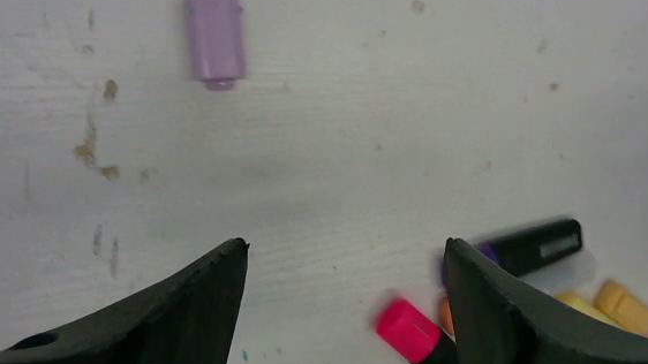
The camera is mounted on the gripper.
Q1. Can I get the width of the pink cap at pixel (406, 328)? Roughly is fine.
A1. 25 mm

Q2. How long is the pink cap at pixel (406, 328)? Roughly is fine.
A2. 36 mm

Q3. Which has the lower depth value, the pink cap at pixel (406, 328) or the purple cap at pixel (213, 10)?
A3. The purple cap

